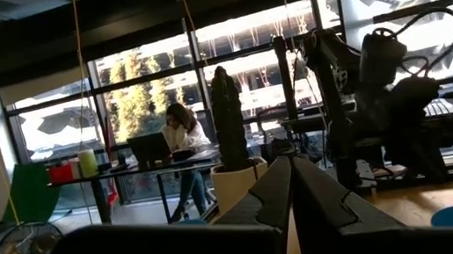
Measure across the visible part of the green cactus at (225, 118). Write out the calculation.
True span ≈ 6.4 cm
Edges: (214, 120), (242, 117)
Span in the image = √((242 − 214)² + (120 − 117)²) = 28 px
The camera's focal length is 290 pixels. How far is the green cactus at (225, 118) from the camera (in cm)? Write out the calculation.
Distance from the camera = focal length × true span ÷ span in the image = 290 × 6.4 ÷ 28 = 66.3 cm
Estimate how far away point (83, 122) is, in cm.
363.1
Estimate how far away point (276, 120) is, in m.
3.338
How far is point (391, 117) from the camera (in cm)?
41.0
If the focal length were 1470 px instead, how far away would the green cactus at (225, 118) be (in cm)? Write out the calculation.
Distance from the camera = focal length × true span ÷ span in the image = 1470 × 6.4 ÷ 28 = 336.0 cm
